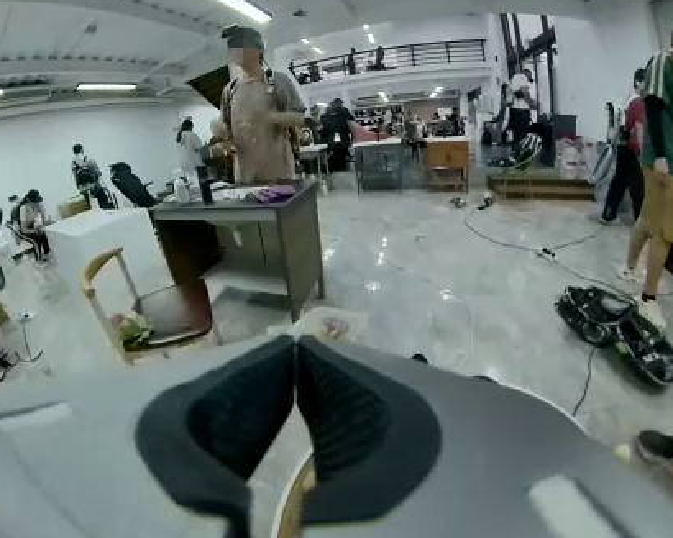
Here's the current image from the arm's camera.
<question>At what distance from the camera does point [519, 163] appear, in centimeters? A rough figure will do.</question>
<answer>242</answer>
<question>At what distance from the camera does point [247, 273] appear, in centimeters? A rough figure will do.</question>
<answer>153</answer>
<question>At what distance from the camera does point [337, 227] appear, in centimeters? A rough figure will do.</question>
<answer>270</answer>
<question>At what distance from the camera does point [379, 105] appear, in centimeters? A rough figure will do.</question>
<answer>428</answer>
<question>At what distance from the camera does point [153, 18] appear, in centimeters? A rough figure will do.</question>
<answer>140</answer>
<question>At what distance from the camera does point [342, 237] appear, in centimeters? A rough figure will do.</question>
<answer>245</answer>
